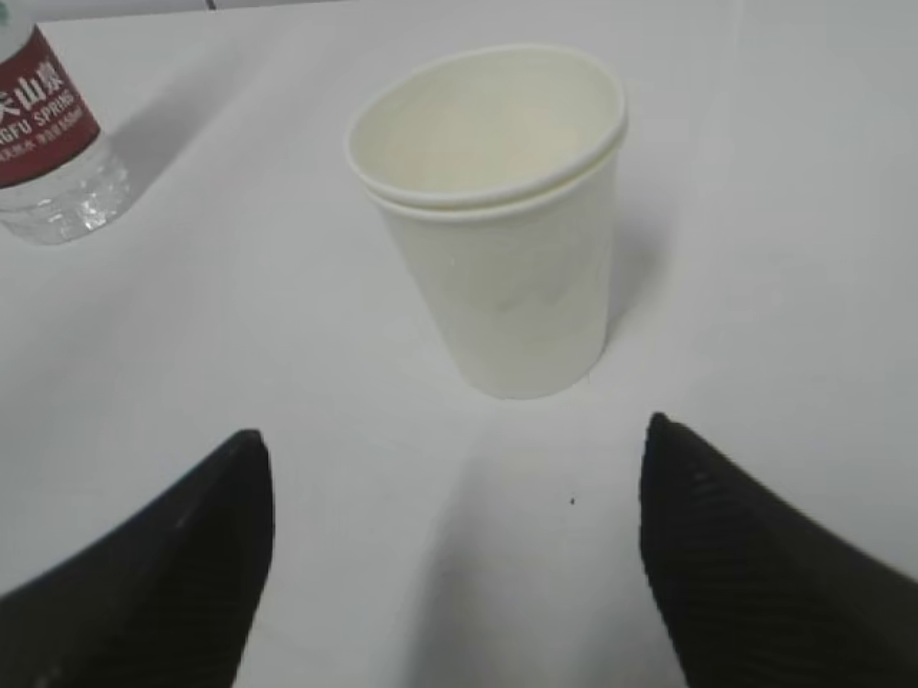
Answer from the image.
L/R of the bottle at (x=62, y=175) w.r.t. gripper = left
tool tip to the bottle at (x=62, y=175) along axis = 0.239 metres
